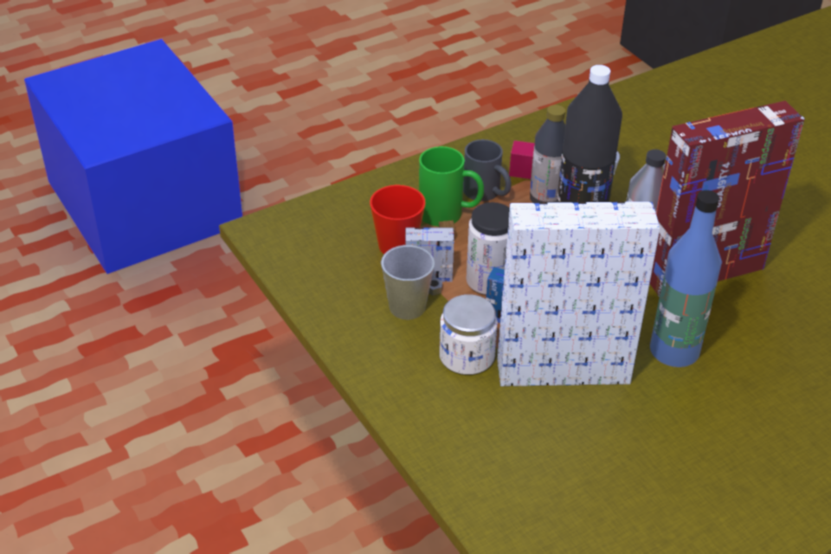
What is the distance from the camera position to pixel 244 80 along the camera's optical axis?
12.339 ft

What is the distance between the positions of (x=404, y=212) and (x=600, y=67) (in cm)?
40.4

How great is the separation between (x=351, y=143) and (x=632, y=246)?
1951mm

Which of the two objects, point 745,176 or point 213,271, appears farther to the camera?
point 213,271

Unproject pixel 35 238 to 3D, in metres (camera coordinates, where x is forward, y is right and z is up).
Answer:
(3.212, -0.986, 0.100)

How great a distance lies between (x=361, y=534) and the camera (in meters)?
2.543

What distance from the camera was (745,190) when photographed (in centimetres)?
190.4

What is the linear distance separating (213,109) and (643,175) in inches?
55.82

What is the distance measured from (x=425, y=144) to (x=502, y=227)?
1.656 m

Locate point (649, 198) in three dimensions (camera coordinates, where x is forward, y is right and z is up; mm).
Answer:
(1966, 371, 124)

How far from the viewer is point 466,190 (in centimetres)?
217.8

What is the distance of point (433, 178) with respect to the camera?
205.6 cm

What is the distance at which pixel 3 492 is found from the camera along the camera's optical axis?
2.611m

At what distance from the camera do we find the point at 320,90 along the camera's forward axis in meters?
3.728

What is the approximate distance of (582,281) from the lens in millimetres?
1713

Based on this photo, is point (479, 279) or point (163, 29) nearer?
point (479, 279)

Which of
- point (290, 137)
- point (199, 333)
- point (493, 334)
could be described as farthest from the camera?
point (290, 137)
